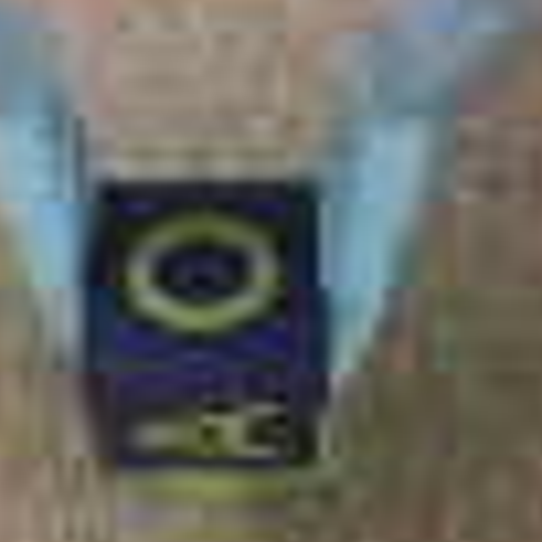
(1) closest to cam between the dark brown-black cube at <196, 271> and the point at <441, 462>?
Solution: The dark brown-black cube at <196, 271>
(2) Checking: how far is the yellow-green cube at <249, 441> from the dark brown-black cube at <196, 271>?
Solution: 35 mm
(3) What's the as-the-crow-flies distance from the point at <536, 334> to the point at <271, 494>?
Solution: 69 mm
